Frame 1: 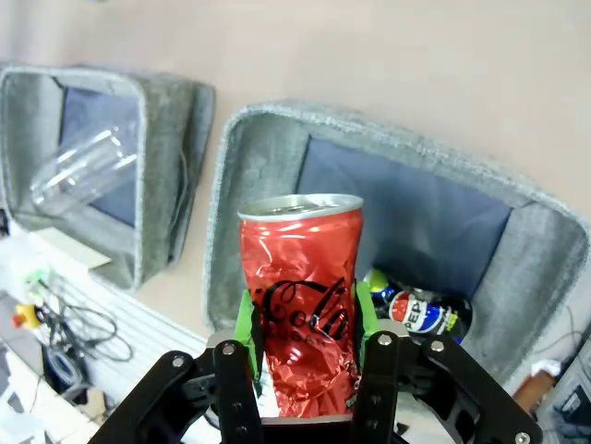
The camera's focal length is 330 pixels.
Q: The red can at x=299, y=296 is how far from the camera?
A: 13 cm
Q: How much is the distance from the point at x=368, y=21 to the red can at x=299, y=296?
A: 27 cm
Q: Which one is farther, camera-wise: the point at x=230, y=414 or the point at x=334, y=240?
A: the point at x=334, y=240
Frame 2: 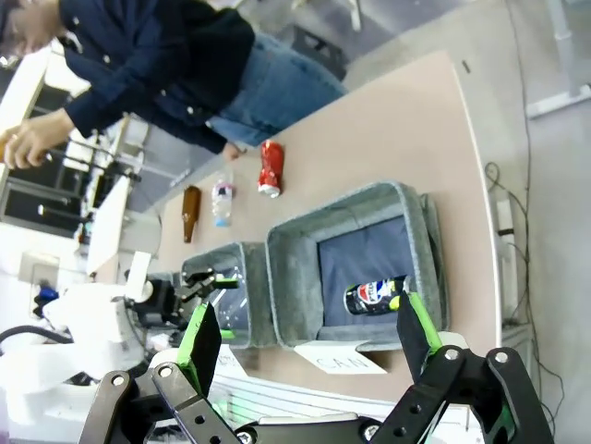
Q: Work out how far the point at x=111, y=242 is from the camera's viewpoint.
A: 203 cm
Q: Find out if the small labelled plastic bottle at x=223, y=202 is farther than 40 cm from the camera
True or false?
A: true
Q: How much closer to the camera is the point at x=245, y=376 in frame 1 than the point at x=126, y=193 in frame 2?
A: 197 cm
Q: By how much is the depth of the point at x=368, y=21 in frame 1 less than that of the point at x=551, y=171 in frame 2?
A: 78 cm
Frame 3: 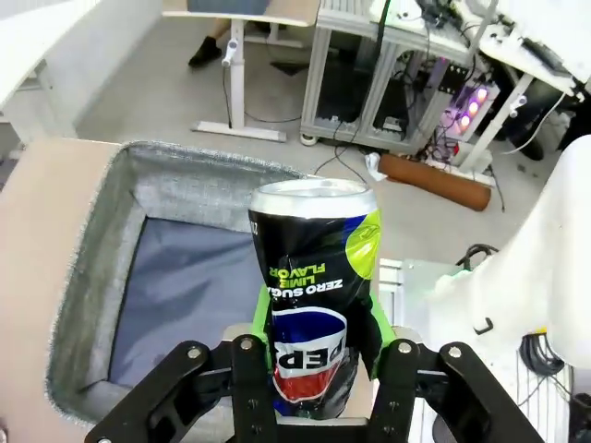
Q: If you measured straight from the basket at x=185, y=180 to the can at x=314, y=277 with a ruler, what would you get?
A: 29 cm
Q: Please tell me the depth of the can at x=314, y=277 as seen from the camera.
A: 11 cm
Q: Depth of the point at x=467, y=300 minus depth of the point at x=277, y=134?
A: -118 cm
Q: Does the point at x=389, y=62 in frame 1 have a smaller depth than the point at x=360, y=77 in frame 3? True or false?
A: true
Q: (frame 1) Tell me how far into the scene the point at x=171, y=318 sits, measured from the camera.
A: 42 cm
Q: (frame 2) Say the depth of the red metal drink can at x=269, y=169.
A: 77 cm
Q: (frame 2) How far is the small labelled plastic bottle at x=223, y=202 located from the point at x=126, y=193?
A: 149 cm
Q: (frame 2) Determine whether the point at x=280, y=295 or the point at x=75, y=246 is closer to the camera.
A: the point at x=280, y=295
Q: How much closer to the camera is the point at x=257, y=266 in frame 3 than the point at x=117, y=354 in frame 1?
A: 29 cm
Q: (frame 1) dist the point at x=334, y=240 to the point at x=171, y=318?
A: 37 cm
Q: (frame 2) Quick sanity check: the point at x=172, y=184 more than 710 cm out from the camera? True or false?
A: false
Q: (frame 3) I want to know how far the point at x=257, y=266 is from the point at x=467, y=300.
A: 27 cm
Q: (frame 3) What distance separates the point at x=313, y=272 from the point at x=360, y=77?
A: 166 cm
